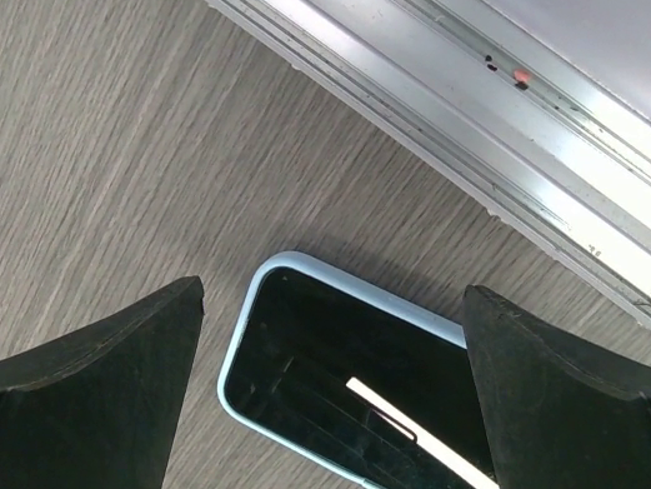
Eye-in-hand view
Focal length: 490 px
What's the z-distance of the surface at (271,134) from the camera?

The depth of the surface at (271,134) is 179 millimeters.

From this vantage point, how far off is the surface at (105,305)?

The surface at (105,305) has a depth from the camera of 216 millimeters.

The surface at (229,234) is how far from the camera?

The surface at (229,234) appears at a camera distance of 192 millimeters.

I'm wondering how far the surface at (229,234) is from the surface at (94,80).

The distance from the surface at (94,80) to the surface at (229,234) is 81 millimeters.

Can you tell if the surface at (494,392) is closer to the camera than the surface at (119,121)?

Yes

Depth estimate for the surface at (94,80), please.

The scene depth at the surface at (94,80) is 193 millimeters.

